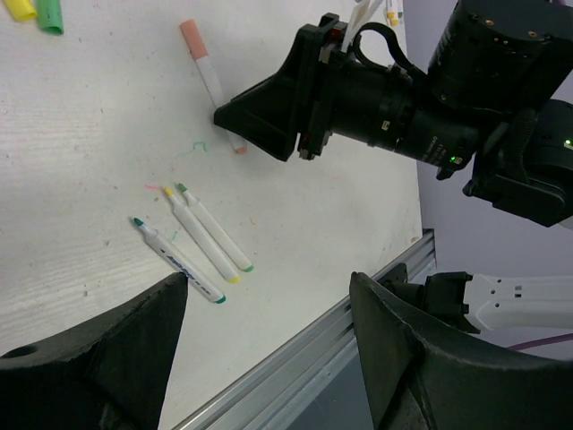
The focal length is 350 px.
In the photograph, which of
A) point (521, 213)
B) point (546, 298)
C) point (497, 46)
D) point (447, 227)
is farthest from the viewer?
point (447, 227)

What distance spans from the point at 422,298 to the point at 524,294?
0.448 ft

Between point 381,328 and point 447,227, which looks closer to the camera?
point 381,328

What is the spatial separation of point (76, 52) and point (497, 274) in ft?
2.65

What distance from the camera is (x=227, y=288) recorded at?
33.4cm

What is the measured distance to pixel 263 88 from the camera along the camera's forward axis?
0.889 ft

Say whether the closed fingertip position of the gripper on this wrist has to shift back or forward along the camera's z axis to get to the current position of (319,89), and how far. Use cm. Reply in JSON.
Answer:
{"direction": "forward", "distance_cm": 10.3}

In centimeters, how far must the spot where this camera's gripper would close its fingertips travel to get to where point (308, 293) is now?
29.7

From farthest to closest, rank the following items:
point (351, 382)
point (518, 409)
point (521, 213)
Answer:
point (351, 382) > point (521, 213) > point (518, 409)

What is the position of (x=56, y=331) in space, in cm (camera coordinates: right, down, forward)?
(-15.1, 7.2, 22.1)

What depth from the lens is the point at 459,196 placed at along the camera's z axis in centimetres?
75.5

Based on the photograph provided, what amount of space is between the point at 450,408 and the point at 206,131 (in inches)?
11.69

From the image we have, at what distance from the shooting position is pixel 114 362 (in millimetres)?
84

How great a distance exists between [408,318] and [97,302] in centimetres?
22.4

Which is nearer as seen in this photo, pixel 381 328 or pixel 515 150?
pixel 381 328

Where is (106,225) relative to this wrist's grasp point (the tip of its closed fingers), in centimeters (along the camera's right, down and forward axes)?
(-12.3, -1.9, 9.8)

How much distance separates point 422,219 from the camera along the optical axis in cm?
81.6

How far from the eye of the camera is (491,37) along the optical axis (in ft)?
0.59

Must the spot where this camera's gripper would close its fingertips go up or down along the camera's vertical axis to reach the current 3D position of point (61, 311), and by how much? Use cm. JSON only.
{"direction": "down", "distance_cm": 3.6}

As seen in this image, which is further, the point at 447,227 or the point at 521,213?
the point at 447,227

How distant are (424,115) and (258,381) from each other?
0.976 feet

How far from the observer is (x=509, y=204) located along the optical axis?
0.805ft

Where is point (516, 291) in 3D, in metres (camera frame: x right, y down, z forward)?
(0.277, 0.091, 0.427)

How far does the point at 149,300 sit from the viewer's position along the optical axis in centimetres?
10.9

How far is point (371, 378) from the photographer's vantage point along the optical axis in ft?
0.37

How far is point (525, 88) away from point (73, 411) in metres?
0.25

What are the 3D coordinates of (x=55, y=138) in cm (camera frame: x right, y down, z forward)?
(-15.2, -5.1, 22.1)
